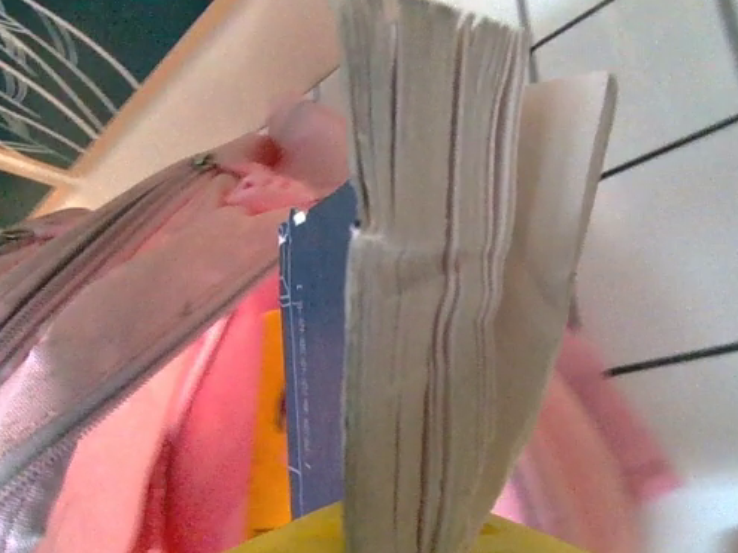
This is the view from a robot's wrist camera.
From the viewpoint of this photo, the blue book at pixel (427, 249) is 6 cm away.
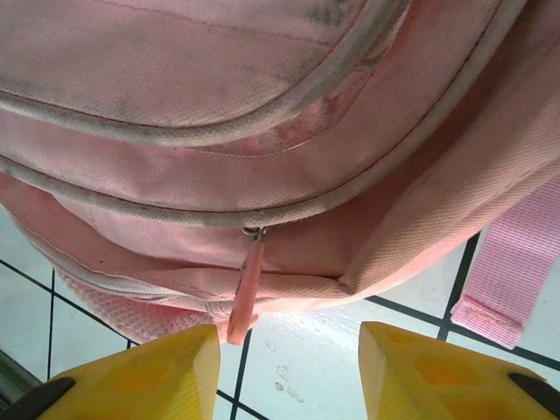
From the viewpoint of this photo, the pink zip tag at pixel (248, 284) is 10 cm away.
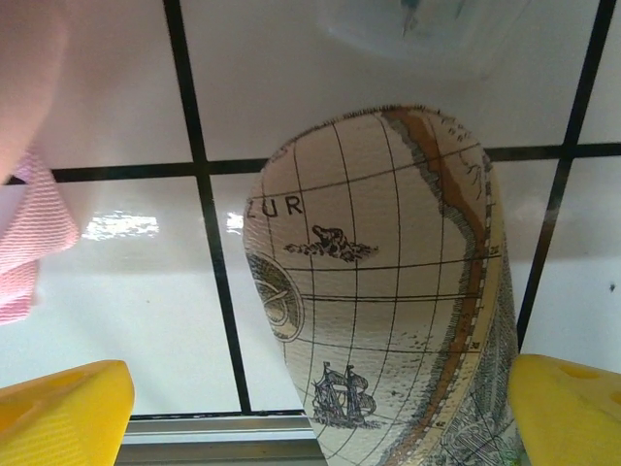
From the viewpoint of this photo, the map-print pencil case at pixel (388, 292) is 8 cm away.
